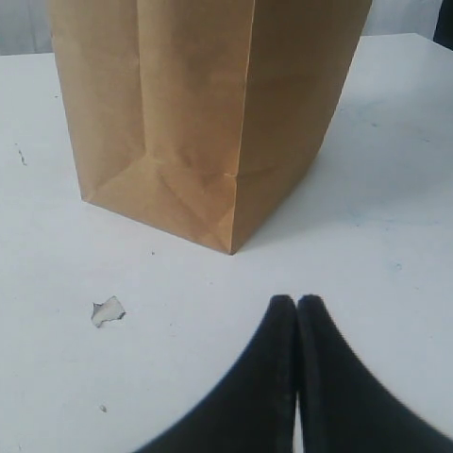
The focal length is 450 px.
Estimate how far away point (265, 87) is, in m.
0.23
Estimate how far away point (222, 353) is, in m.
0.23
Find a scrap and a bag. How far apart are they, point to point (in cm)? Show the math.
Scrap: pixel (108, 310), depth ≈ 24.5 cm
Bag: pixel (197, 104), depth ≈ 23.2 cm
Gap across the image ≈ 11.9 cm
Depth gap = 24.5 - 23.2 = 1.3 cm
Straight-line distance = √(gap across the image² + depth gap²) = √(11.9² + 1.3²) = 12.0 cm
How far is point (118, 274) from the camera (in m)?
0.26
